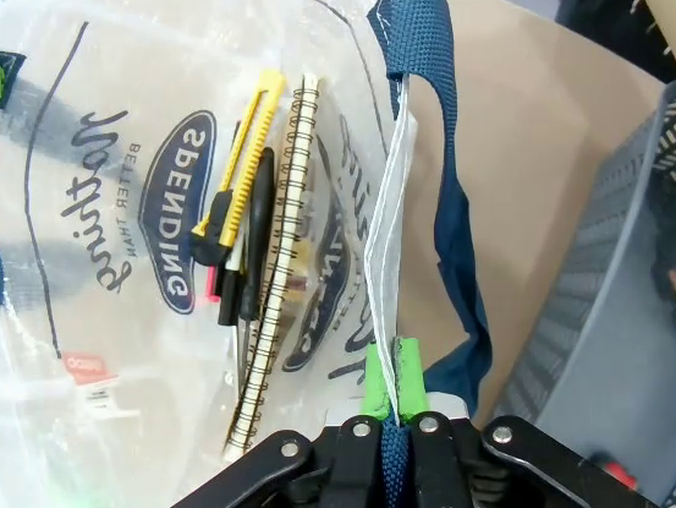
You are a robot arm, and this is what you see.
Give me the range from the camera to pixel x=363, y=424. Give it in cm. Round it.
about 11 centimetres
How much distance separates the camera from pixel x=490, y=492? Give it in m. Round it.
about 0.09 metres
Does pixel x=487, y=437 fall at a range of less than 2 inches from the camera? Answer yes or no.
no
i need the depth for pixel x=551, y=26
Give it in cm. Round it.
about 34 centimetres
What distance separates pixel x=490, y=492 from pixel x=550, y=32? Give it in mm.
about 394 millimetres
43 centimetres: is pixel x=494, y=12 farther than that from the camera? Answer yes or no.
no
